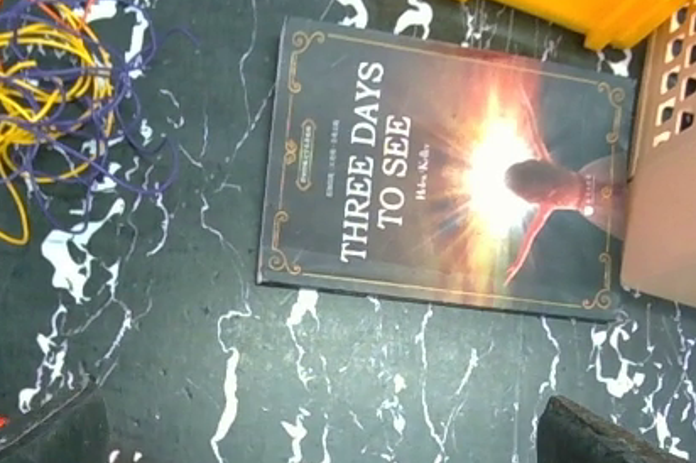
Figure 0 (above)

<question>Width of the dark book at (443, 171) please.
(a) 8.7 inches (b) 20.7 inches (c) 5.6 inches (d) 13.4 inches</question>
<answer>(c) 5.6 inches</answer>
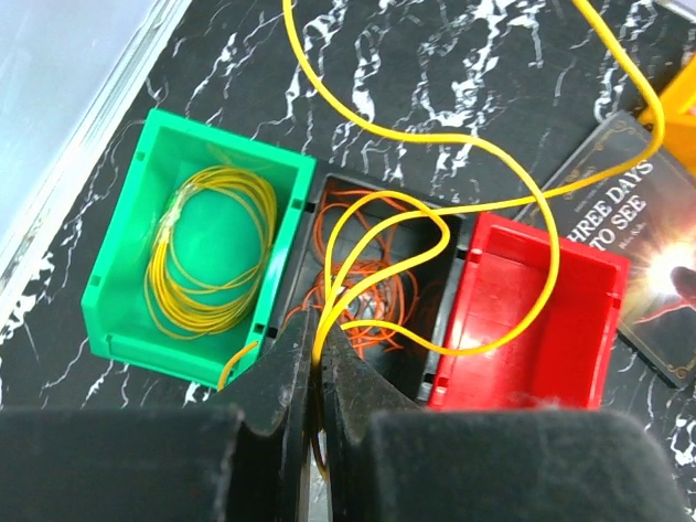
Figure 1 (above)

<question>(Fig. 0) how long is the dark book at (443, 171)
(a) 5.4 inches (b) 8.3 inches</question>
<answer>(b) 8.3 inches</answer>
